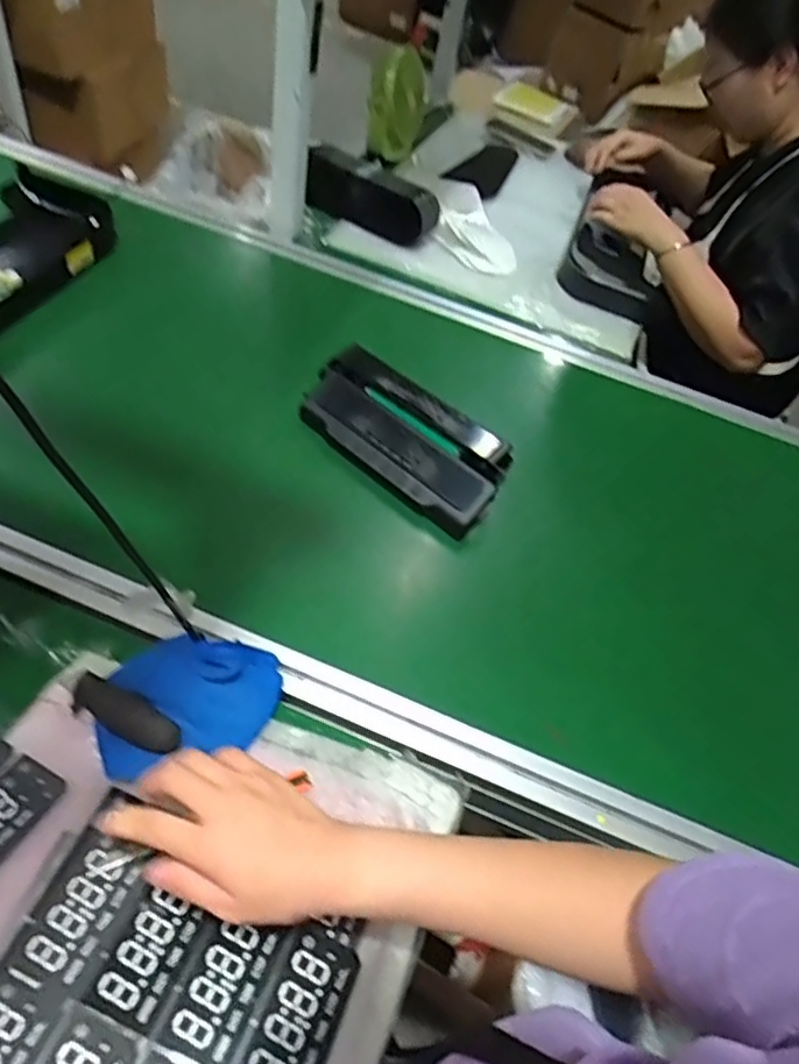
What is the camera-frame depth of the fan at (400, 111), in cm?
131.6
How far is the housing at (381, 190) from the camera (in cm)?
112.9
